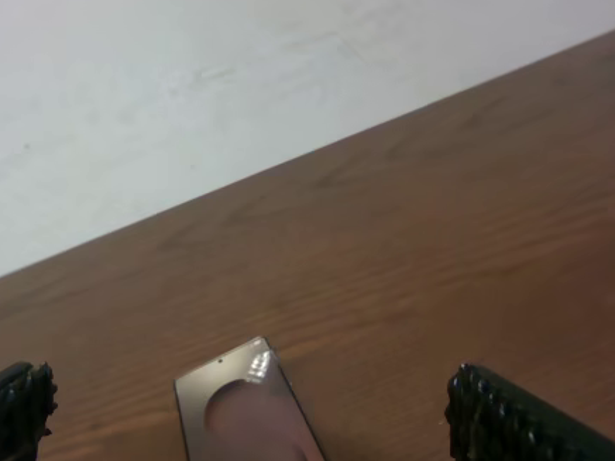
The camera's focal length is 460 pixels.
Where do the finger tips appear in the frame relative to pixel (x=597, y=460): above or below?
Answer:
above
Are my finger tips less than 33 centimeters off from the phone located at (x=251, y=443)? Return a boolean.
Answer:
true
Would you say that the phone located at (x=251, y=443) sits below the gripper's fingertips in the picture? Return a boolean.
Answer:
true
